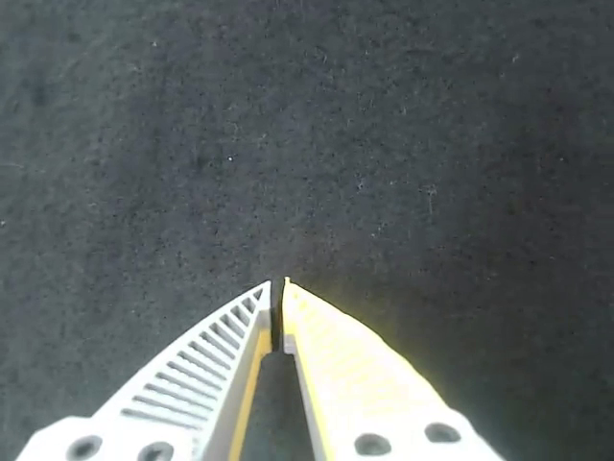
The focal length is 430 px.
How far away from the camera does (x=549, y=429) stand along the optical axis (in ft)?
0.499

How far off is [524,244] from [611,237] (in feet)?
0.108

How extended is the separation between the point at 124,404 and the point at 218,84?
0.147m

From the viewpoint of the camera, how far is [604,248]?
0.165 metres

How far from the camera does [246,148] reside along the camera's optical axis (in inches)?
7.31

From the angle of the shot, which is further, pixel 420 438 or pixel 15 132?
pixel 15 132

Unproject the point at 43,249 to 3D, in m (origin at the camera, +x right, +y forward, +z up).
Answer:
(-0.110, 0.182, -0.008)

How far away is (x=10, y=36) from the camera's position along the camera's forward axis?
0.686ft

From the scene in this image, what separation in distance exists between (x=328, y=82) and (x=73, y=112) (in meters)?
0.116

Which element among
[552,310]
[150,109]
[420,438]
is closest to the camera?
[420,438]

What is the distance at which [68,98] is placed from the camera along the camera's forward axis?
19.8cm

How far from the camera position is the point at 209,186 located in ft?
0.601

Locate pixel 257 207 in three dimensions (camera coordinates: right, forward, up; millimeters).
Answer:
(-21, 179, 9)

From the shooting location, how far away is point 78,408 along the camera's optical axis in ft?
0.545

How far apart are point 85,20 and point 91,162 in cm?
7.3

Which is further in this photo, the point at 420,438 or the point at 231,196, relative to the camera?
the point at 231,196

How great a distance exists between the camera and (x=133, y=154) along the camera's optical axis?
0.189 metres

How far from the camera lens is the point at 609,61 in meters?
0.183

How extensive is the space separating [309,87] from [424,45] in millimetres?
54

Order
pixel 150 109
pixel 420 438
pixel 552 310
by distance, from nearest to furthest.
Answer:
pixel 420 438 → pixel 552 310 → pixel 150 109

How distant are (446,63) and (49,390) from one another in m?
0.210

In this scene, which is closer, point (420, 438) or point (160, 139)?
point (420, 438)

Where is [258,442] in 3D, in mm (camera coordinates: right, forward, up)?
(-18, 158, -77)
